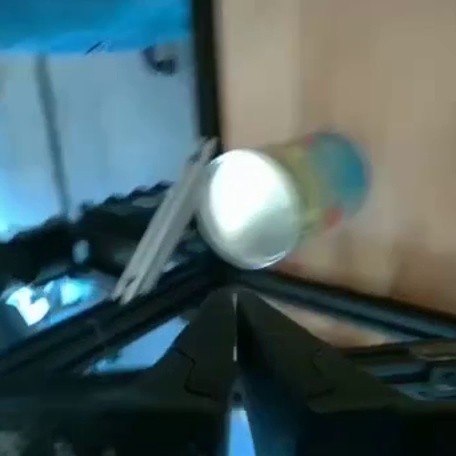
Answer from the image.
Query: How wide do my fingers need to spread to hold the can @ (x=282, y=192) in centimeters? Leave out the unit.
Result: 5.9
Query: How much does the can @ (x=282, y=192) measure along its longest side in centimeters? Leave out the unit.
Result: 11.7
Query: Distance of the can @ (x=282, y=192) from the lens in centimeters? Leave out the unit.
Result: 22.4
